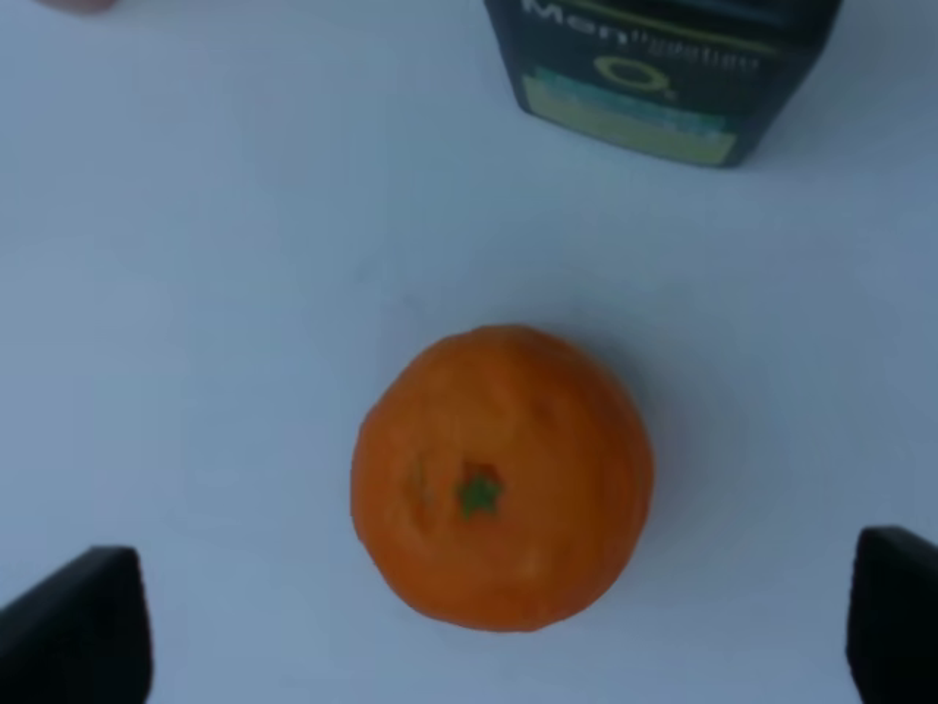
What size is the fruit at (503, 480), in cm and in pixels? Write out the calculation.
True size ≈ 6.9 cm
Edges: (410, 605), (593, 361)
Size in pixels = √((593 − 410)² + (605 − 361)²) = 305 px
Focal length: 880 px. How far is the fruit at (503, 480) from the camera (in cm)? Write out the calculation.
Distance = focal length × true size ÷ size in pixels = 880 × 6.9 ÷ 305 = 19.9 cm
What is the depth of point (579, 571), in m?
0.18
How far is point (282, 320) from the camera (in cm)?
25.7
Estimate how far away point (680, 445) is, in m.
0.24
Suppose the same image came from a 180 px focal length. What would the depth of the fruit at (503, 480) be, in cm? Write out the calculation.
Distance = focal length × true size ÷ size in pixels = 180 × 6.9 ÷ 305 = 4.1 cm
